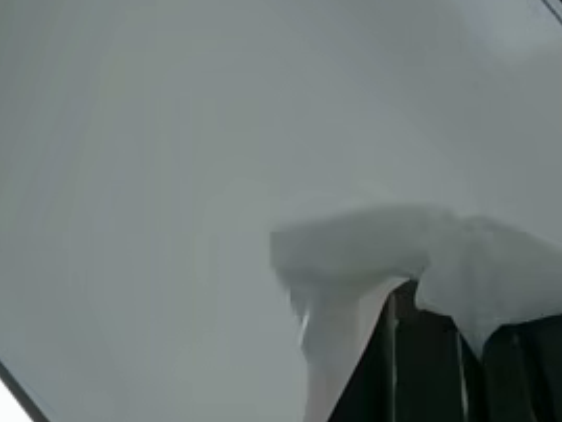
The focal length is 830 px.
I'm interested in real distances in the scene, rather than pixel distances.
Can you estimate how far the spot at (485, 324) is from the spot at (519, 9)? 710 millimeters
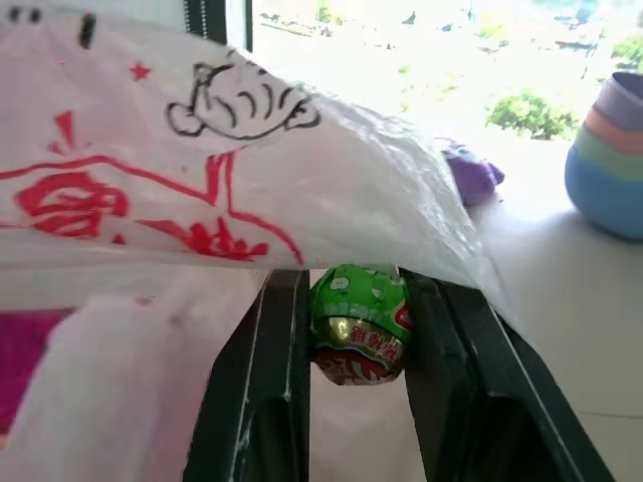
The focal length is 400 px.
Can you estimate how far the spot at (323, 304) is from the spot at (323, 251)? 11 millimeters
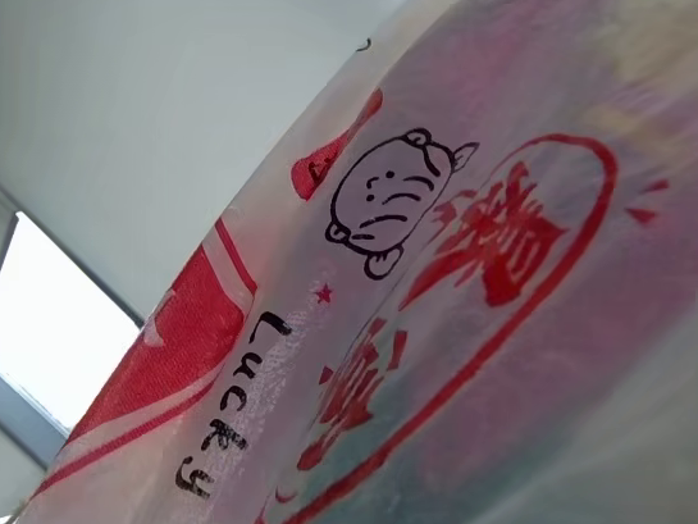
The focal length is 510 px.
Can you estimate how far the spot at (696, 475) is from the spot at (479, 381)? 36 millimeters
